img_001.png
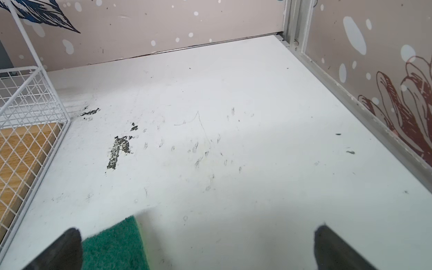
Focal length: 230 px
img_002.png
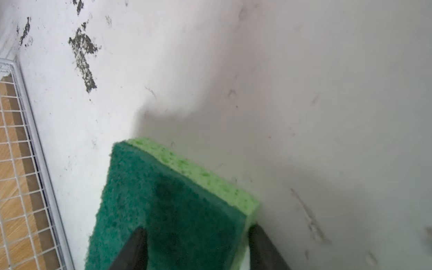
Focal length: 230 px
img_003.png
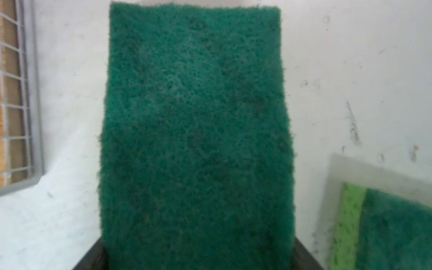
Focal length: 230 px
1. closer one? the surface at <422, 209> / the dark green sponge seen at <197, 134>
The dark green sponge seen at <197, 134>
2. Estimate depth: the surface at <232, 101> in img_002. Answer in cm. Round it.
11 centimetres
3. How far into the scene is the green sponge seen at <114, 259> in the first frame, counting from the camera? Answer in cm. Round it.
19 centimetres
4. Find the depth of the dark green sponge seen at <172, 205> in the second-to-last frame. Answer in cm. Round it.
9 centimetres
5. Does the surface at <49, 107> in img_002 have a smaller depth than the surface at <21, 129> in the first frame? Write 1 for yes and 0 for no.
1
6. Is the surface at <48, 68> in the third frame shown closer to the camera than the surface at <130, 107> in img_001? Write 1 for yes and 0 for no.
1
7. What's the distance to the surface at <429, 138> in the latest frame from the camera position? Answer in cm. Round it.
13 centimetres
